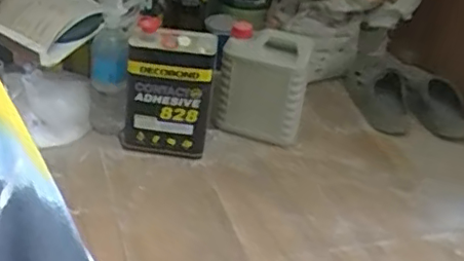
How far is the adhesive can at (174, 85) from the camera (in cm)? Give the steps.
Opposite edges: (175, 29), (160, 154)
Real size ≈ 24.8 cm
Size in pixels = √((175 - 160)² + (154 - 29)²) = 126 px
Focal length ≈ 620 px
Distance = focal length × real size / size in pixels = 620 × 24.8 / 126 = 122.0 cm
